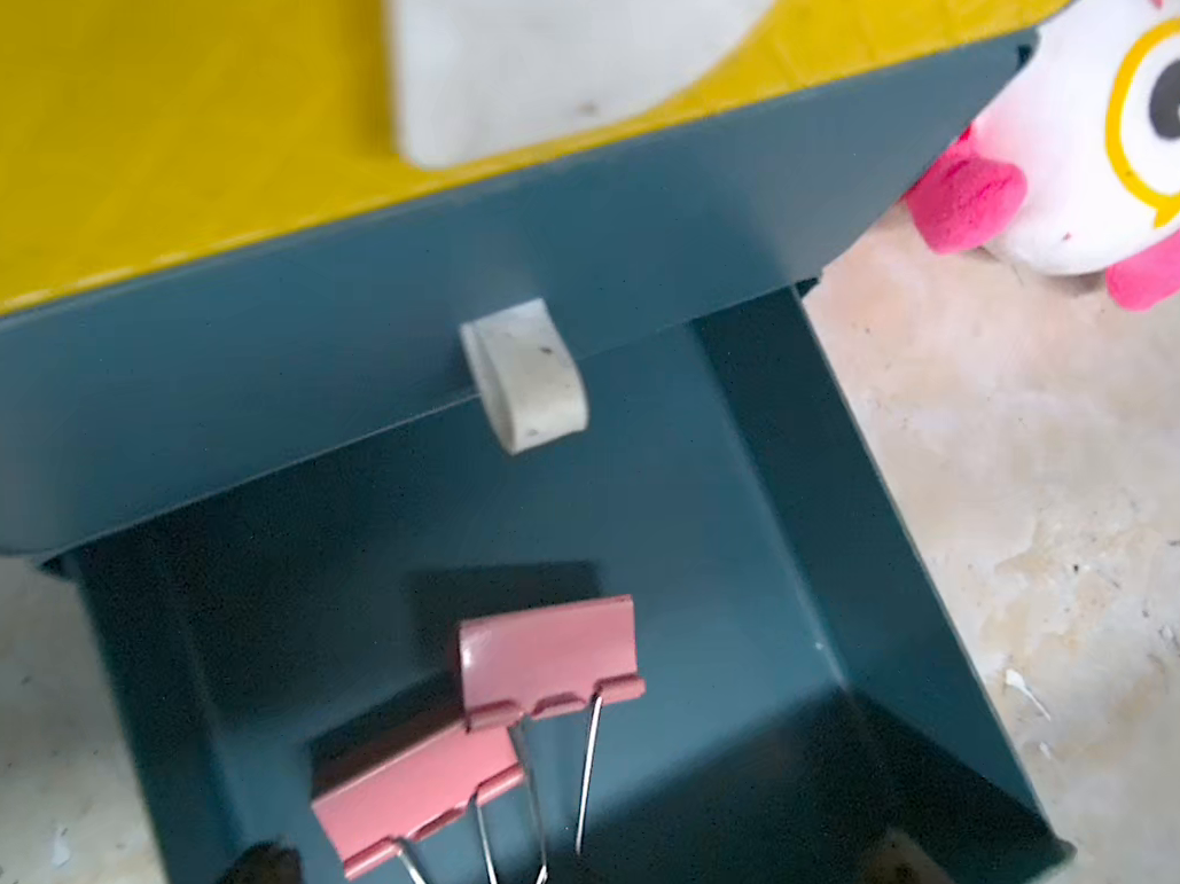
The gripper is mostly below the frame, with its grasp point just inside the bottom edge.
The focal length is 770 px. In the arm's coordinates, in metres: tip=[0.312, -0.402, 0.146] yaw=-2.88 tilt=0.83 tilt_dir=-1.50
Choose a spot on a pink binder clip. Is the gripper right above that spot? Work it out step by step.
Pink binder clip: at (456, 769)
Where the gripper would land: (505, 800)
Offset right in the picture ~ -0.013 m
Offset up in the picture ~ 0.008 m
Picture right, in the arm's axes = (cos(yaw), sin(yaw)) = (cos(-2.88), sin(-2.88)) = (-0.966, -0.259)
Picture up, in the arm's axes = (-sin(yaw), cos(yaw)) = (0.259, -0.966)
Move = offset right * picture right + offset up * picture up = -0.013 * (-0.966, -0.259) + 0.008 * (0.259, -0.966) = (0.015, -0.004) m
New position = tip + move = (0.312, -0.402) + (0.015, -0.004) = (0.327, -0.406) m
Distance to move = sqrt(0.015**2 + (-0.004)**2) = 0.016 m
Lined up (within 0.02 m)? 0.016 < 0.02, so yes
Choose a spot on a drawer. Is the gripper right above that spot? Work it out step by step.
Drawer: at (280, 602)
Where the gripper would land: (505, 800)
Offset right in the picture ~ -0.064 m
Offset up in the picture ~ 0.049 m
Picture right, in the arm's axes = (cos(yaw), sin(yaw)) = (cos(-2.88), sin(-2.88)) = (-0.966, -0.259)
Picture up, in the arm's axes = (-sin(yaw), cos(yaw)) = (0.259, -0.966)
Move = offset right * picture right + offset up * picture up = -0.064 * (-0.966, -0.259) + 0.049 * (0.259, -0.966) = (0.075, -0.031) m
New position = tip + move = (0.312, -0.402) + (0.075, -0.031) = (0.387, -0.433) m
Distance to move = sqrt(0.075**2 + (-0.031)**2) = 0.081 m
Lined up (within 0.02 m)? 0.081 >= 0.02, so no
